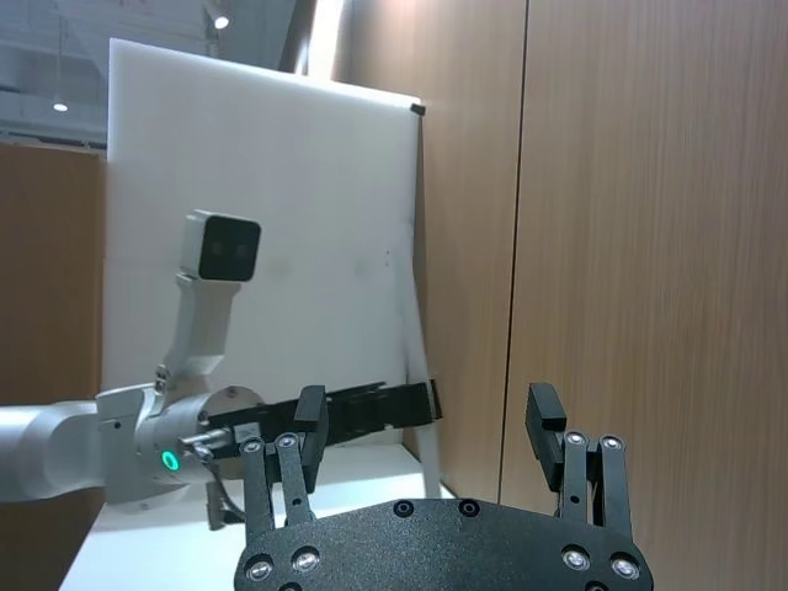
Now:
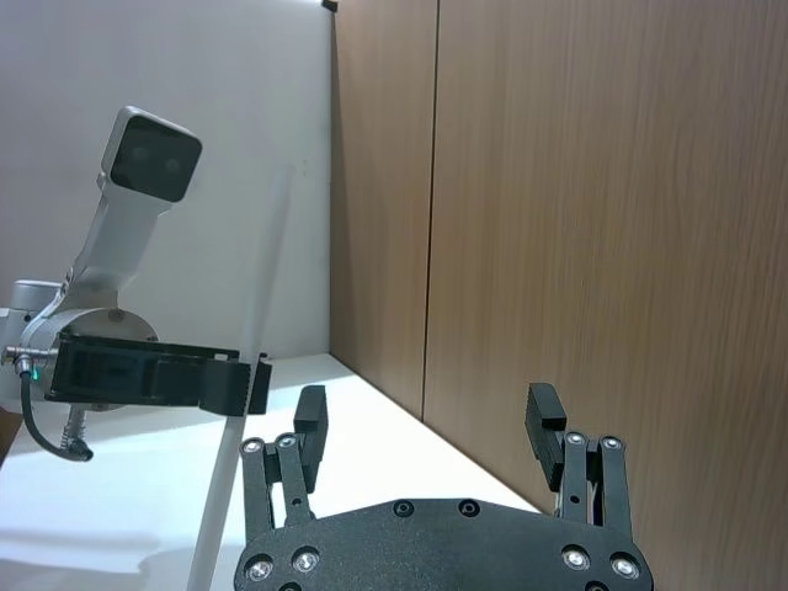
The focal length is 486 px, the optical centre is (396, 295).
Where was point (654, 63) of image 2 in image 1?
[757, 182]
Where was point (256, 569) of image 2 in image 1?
on the gripper
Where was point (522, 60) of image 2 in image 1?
[608, 171]
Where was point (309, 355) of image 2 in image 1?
[382, 445]
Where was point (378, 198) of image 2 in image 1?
[457, 293]
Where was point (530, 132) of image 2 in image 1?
[617, 242]
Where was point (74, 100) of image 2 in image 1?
[187, 199]
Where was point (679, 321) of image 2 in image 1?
out of view
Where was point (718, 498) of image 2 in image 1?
out of view
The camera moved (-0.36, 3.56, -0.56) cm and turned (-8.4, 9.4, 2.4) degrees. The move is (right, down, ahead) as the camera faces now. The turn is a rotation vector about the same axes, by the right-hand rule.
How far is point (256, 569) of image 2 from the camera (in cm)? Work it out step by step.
In image 1: it moves with the camera, so can't triangulate
Depth ≈ 11.4 cm
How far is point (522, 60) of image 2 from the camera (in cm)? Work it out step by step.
In image 1: (608, 171)
Lens distortion: small
Without the rotation = (608, 171) rotated by (8.4, -9.4, -2.4) degrees = (520, 94)
Parallax in y = 94 - 60 = 34 px
Pixels from centre = 94 - 295 = -201 px
Depth = (focal length * move down - pixels from centre * move ahead) / parallax = (486 * 3.56 - (-201) * (-0.56)) / 34 = (1730.16 - 112.56) / 34 = 1617.6 / 34 = 47.6 cm
